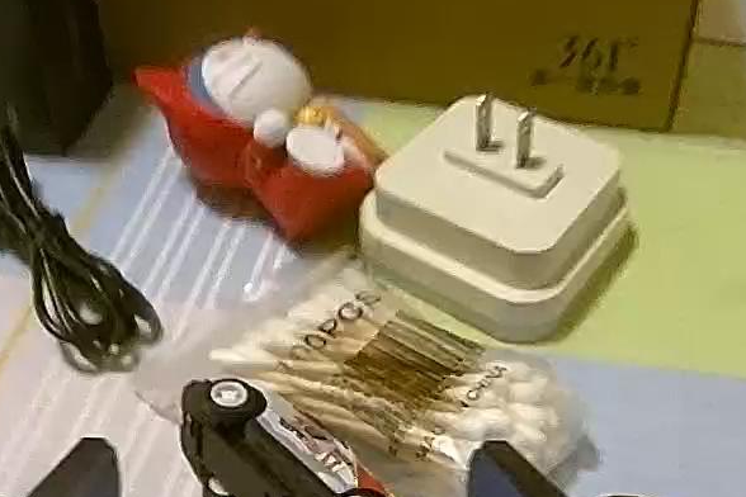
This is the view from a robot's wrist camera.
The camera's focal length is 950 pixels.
After img = np.flipud(img), which side of the red Doraemon toy is the white plug adapter on, left or right? -> right
If the arm picks up objects in order from the right of the image to the left, which does it grab first, the red Doraemon toy or the white plug adapter? -> the white plug adapter
